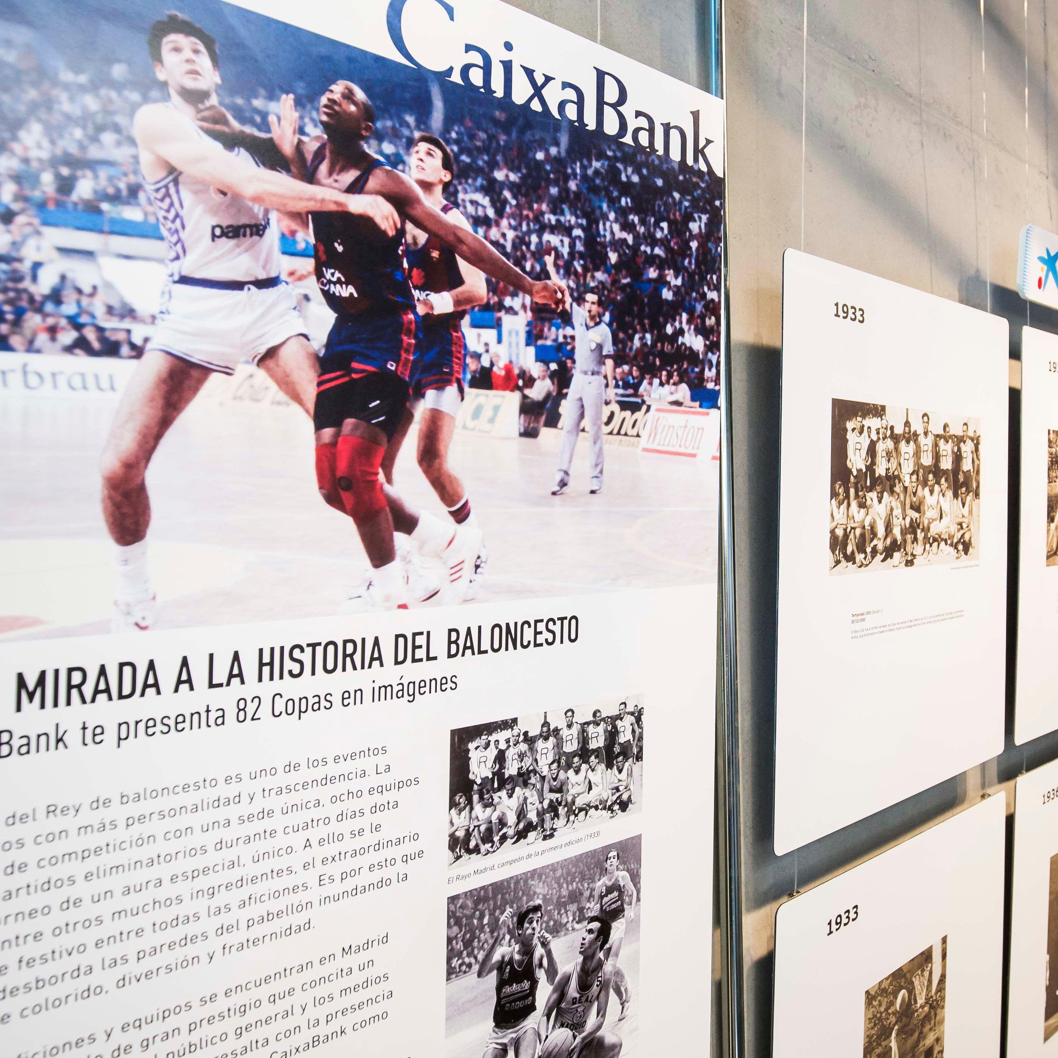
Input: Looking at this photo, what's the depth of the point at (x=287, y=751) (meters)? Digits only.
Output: 0.797
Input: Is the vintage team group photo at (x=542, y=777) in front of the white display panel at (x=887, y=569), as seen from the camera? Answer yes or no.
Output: yes
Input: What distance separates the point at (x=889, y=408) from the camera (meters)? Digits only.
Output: 1.295
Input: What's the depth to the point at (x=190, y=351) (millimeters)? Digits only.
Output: 742
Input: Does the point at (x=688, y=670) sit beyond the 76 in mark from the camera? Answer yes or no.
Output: no
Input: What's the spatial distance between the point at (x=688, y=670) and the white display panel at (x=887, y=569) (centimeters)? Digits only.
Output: 36.8
